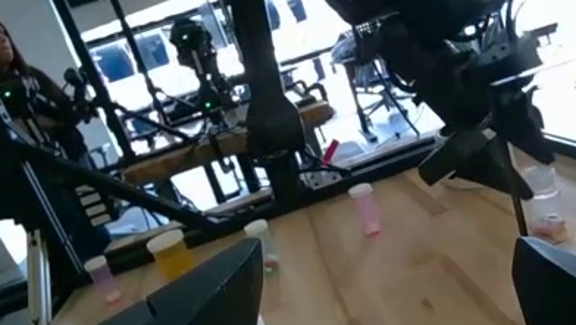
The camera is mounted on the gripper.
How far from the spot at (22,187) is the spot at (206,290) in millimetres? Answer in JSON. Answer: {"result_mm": 799}
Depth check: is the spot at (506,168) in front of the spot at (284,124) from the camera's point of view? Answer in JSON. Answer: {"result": true}
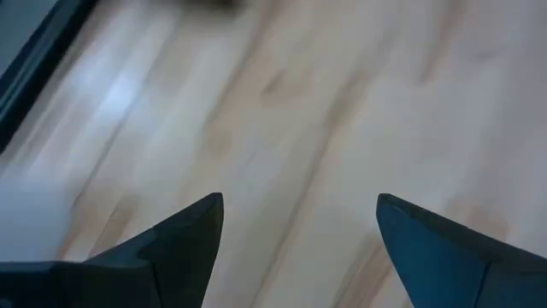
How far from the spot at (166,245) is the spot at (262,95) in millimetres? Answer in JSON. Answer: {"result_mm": 210}
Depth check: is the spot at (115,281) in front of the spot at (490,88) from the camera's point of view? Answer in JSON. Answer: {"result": true}
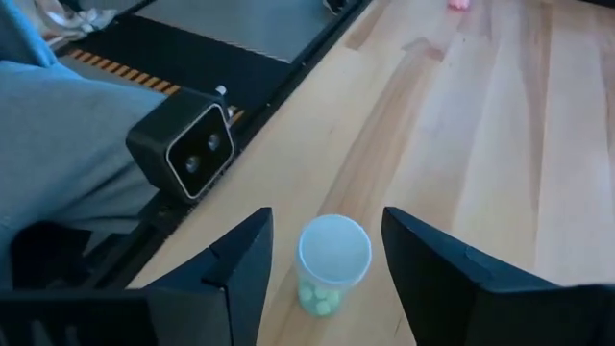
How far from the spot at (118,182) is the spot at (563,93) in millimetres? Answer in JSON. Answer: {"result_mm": 469}
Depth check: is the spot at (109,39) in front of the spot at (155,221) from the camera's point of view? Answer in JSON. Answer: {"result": false}
